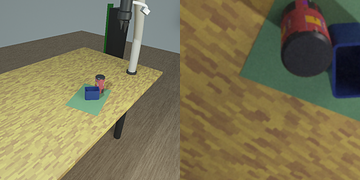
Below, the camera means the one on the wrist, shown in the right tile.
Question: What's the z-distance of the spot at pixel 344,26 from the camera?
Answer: Roughly 508 mm

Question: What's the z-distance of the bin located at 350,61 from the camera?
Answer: Roughly 554 mm

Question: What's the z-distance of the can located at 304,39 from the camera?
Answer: Roughly 404 mm

